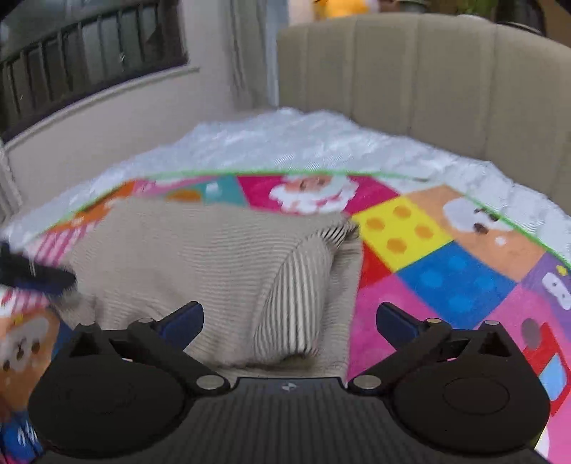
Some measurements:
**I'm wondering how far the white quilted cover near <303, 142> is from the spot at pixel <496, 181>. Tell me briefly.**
About 16 in, straight-line.

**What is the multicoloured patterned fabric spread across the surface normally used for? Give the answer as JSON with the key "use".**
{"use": "covering and protecting a surface such as a bed, and decorating it"}

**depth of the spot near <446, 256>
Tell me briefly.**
Roughly 10 in.

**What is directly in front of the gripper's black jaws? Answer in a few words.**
a folded beige cloth item

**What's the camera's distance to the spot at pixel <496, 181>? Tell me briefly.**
The spot at pixel <496, 181> sits about 15 in away.

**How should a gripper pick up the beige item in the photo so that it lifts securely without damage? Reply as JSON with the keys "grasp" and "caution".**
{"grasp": "pinch a raised fold or edge of the fabric and lift slowly", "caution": "avoid catching the cover underneath or pulling hard on the cloth"}

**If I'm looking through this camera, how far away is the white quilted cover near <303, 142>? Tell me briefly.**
Maybe 22 in.

